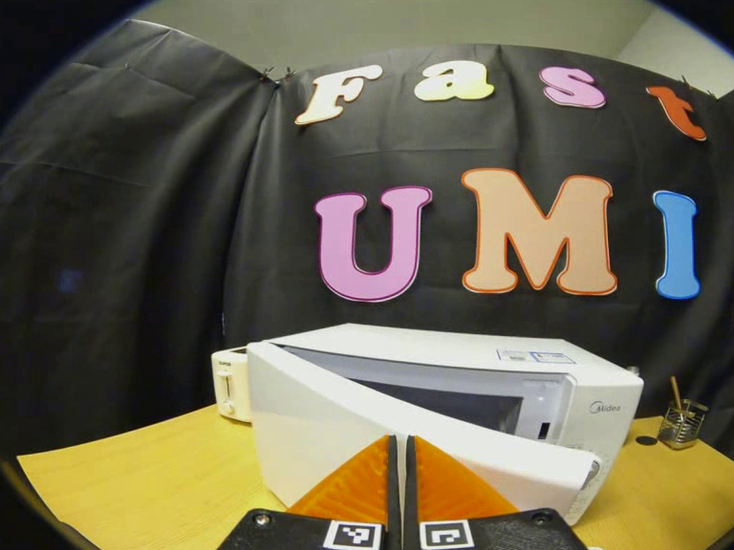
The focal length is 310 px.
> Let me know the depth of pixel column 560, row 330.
~0.536 m
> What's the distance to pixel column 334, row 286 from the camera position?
~0.769 m
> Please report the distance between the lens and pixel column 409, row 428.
~0.134 m
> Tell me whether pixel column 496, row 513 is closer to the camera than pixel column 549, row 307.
Yes
